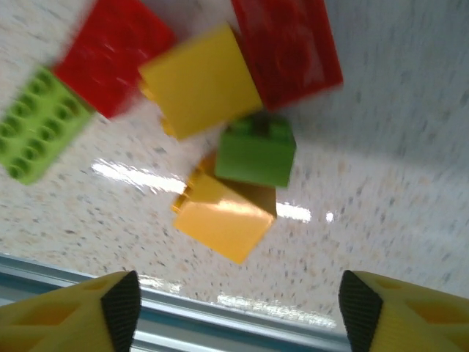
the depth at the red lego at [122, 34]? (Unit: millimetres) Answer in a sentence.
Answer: Relative to the camera, the red lego at [122, 34] sits at a depth of 115 millimetres.
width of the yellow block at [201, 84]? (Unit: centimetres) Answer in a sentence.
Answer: A grasp on the yellow block at [201, 84] requires a jaw opening of about 3.7 centimetres.
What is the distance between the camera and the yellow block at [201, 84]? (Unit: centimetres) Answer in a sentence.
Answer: Measured from the camera, the yellow block at [201, 84] is 10.9 centimetres away.
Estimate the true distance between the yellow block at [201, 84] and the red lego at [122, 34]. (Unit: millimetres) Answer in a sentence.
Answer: The yellow block at [201, 84] and the red lego at [122, 34] sit about 40 millimetres from each other.
